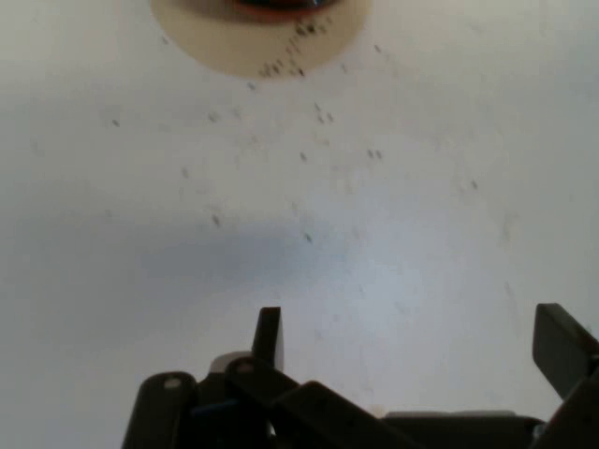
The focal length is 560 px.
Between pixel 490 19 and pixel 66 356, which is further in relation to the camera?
pixel 490 19

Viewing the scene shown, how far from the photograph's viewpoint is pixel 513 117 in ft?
1.252

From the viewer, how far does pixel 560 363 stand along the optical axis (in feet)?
0.502

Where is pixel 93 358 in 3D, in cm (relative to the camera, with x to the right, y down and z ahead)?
(-11.7, 7.6, 32.4)

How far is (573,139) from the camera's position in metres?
0.379

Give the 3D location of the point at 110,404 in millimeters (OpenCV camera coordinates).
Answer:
(-104, 100, 317)

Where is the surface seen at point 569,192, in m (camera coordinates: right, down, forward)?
(0.174, -0.022, 0.367)

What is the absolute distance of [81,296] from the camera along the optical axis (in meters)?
0.333

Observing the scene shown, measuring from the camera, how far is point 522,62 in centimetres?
39.5

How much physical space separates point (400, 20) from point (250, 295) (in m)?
0.221

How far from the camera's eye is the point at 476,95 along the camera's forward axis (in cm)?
38.5

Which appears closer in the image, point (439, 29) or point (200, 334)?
point (200, 334)

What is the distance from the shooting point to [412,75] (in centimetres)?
38.8

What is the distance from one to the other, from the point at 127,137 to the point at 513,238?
0.252 metres

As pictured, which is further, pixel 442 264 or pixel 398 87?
pixel 398 87

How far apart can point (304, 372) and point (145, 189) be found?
0.149 meters

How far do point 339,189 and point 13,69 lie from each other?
0.227 metres

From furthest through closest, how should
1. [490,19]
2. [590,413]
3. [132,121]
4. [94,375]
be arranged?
[490,19]
[132,121]
[94,375]
[590,413]

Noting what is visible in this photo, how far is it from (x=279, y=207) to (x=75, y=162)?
0.131 meters

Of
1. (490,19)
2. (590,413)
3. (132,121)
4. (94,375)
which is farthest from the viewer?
(490,19)

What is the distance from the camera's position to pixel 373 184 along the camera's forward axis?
0.362 m

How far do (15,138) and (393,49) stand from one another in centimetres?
25.5

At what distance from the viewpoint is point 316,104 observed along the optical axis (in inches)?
14.85
